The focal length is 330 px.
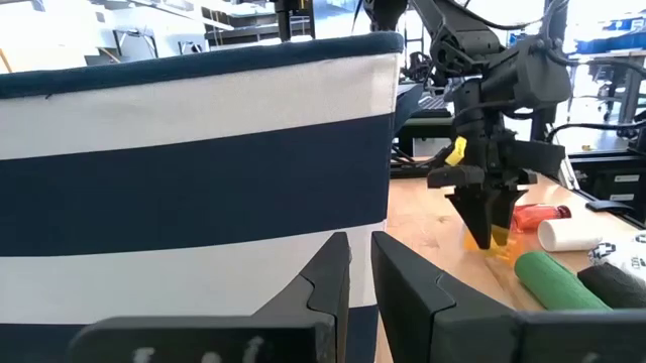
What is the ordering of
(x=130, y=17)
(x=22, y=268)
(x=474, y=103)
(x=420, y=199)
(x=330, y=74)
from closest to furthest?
(x=330, y=74)
(x=22, y=268)
(x=474, y=103)
(x=420, y=199)
(x=130, y=17)

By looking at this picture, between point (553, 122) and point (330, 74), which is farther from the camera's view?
point (553, 122)

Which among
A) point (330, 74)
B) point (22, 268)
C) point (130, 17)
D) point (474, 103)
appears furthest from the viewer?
point (130, 17)

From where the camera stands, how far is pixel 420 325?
0.209 ft

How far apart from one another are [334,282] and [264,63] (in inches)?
4.50

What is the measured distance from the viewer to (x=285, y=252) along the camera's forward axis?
19.6 centimetres

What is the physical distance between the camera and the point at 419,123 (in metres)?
1.041

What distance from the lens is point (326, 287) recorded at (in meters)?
0.067

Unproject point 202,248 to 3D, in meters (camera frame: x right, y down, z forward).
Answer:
(-0.072, 0.037, 0.191)

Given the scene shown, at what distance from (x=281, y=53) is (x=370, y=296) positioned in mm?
159

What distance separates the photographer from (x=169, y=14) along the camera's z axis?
4.572 metres

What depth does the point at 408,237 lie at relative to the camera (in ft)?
1.609

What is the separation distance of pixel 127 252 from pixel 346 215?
13.1cm

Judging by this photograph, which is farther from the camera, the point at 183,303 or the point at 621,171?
the point at 621,171

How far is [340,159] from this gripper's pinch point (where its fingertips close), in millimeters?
73

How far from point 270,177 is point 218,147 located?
0.030 m

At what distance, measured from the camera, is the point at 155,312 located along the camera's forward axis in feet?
0.701

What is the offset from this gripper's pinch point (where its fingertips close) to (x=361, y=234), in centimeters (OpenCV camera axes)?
(1.2, 1.1, 8.7)

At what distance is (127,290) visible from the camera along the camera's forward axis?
206 mm

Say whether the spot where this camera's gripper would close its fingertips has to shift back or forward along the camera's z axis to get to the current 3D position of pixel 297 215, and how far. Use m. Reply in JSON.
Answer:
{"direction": "forward", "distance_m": 0.076}

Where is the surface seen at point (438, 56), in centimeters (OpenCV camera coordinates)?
(14.4, -16.3, 41.4)

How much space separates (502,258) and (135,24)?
17.933ft

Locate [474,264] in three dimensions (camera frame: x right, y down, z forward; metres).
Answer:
(0.187, 0.100, 0.408)

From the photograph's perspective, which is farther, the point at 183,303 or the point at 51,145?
the point at 183,303

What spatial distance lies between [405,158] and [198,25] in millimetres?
4888

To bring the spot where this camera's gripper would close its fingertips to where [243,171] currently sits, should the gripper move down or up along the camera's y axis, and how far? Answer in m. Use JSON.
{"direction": "up", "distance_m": 0.026}

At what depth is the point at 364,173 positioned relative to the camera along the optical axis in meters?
0.180
